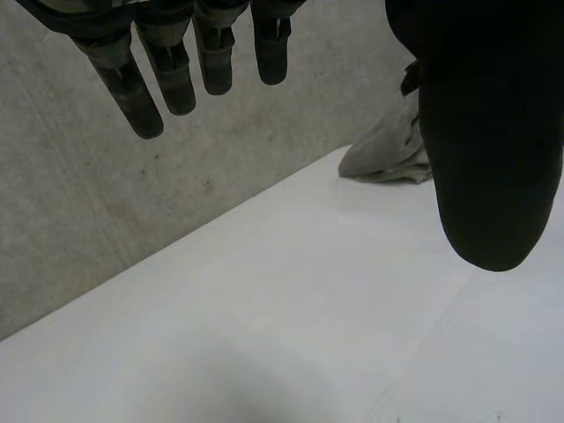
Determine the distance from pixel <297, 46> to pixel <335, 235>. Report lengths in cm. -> Close to 59 centimetres.
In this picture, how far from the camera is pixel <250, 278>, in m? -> It's 0.45 metres away.
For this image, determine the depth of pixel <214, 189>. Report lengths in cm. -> Looks like 76 centimetres.
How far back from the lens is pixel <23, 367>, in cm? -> Pixel <23, 367> sits about 44 centimetres away.
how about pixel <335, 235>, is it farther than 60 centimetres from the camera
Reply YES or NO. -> NO.
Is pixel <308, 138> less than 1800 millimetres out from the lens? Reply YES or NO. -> YES.
